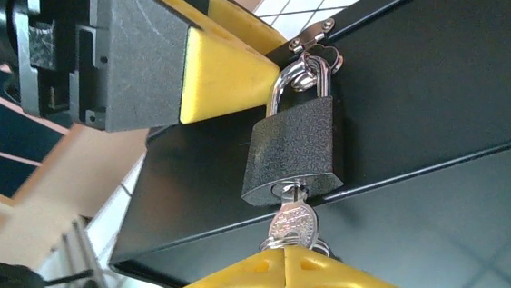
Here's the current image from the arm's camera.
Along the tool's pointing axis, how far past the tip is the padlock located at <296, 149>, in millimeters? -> 22
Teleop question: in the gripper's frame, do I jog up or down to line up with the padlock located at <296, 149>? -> up
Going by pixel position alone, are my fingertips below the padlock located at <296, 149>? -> yes
